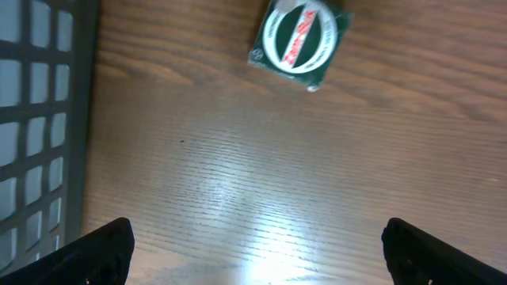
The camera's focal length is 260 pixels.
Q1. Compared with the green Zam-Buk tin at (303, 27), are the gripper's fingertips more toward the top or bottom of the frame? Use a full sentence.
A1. The gripper's fingertips are closer to the bottom edge than the green Zam-Buk tin at (303, 27).

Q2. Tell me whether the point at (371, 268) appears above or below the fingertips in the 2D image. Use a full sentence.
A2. In the 2D image, the point at (371, 268) is below the fingertips.

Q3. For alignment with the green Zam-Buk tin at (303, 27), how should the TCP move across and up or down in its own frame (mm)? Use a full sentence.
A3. You'd move 37 mm right and 66 mm up.

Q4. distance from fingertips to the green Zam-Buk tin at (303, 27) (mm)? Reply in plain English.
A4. Distance from the fingertips to the green Zam-Buk tin at (303, 27): 163 mm.

